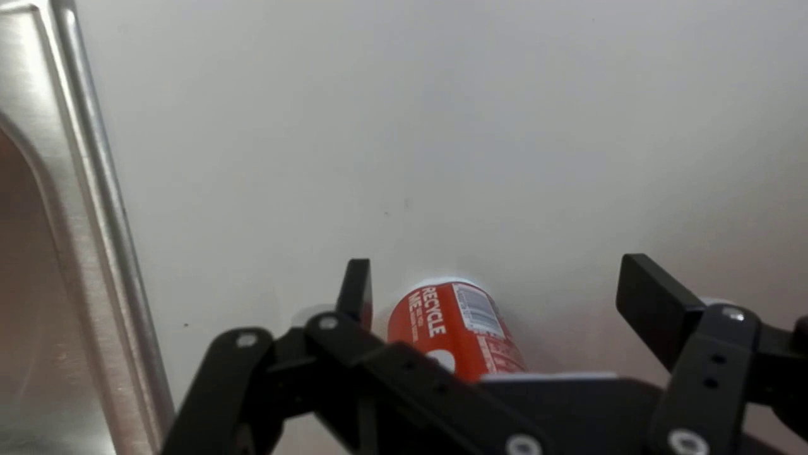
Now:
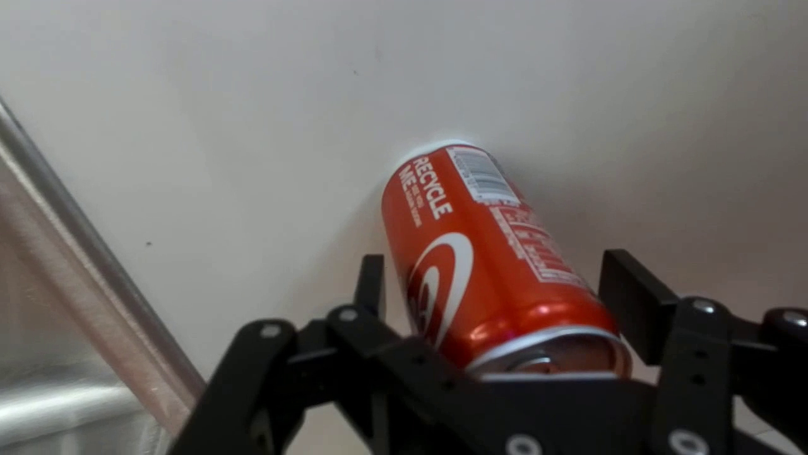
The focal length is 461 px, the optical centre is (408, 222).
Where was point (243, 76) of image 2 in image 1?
[301, 201]
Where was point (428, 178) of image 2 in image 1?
[431, 304]
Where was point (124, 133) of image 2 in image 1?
[199, 229]
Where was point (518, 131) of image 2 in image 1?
[515, 277]
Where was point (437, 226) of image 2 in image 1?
[430, 343]
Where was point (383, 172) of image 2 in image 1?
[396, 293]
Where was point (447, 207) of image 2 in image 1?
[441, 329]
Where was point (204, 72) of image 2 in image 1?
[273, 194]
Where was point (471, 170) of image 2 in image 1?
[469, 304]
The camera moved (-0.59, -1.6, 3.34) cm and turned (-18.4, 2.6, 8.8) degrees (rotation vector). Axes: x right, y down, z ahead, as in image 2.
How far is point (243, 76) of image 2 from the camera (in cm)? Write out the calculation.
Match in image 1: (301, 201)
Lens distortion: small
Without the rotation = (301, 201) rotated by (18.4, -2.6, -8.8) degrees = (257, 65)
Parallax in x = 257 − 243 = 14 px
Pixels from centre = 257 − 408 = -151 px
Depth = (focal length × move right − pixels from centre × move ahead) ÷ parallax = (461 × (-0.59) − (-151) × 3.34) ÷ 14 = (-271.99 − (-504.34)) ÷ 14 = 232.35 ÷ 14 = 16.6 cm
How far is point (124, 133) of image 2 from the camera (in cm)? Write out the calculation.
Match in image 1: (199, 229)
Lens distortion: small
Without the rotation = (199, 229) rotated by (18.4, -2.6, -8.8) degrees = (157, 112)
Parallax in x = 157 − 124 = 33 px
Pixels from centre = 157 − 408 = -251 px
Depth = (focal length × move right − pixels from centre × move ahead) ÷ parallax = (461 × (-0.59) − (-251) × 3.34) ÷ 33 = (-271.99 − (-838.34)) ÷ 33 = 566.35 ÷ 33 = 17.2 cm
